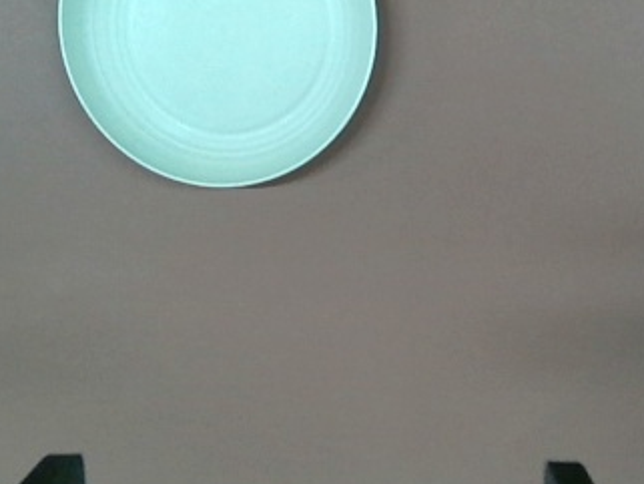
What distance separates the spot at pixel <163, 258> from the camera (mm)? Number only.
614
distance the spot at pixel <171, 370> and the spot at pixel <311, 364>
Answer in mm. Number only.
113
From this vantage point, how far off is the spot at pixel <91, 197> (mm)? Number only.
610
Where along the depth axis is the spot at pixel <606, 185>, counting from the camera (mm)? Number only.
557
